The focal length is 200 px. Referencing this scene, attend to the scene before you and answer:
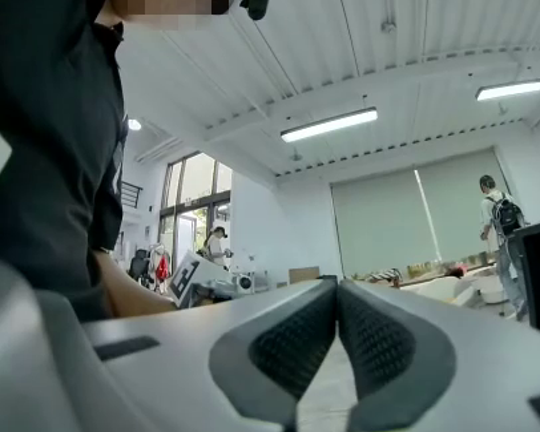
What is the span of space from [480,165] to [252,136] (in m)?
4.155

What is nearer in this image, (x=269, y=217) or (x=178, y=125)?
(x=178, y=125)

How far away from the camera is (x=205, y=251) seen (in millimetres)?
3386

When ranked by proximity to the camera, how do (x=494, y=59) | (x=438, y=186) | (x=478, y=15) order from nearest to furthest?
(x=478, y=15) < (x=494, y=59) < (x=438, y=186)

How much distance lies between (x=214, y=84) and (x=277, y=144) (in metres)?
1.374

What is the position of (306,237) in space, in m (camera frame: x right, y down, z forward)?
(0.665, 0.407, 3.758)

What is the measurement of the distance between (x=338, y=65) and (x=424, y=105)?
144.2 centimetres

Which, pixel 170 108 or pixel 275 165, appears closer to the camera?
pixel 170 108

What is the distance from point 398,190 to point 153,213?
7.231 meters

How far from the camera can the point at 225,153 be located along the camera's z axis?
9.816 feet

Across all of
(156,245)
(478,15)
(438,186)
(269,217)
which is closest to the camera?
(478,15)

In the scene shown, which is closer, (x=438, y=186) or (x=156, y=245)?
(x=438, y=186)

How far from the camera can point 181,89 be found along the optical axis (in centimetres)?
200.3

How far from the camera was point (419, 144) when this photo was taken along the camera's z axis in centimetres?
275.4

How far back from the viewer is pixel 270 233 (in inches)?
162.89

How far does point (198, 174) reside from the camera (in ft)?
20.293

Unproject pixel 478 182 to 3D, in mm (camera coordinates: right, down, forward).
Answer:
(3662, -470, 2308)

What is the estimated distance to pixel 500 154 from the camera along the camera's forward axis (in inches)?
76.39

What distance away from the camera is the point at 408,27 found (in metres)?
0.964

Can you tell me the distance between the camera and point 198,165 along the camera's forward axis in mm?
6282

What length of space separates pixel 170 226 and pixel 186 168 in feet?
6.154

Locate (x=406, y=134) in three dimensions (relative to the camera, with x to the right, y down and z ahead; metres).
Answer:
(2.175, -1.313, 2.579)

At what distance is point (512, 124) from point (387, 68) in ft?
10.969
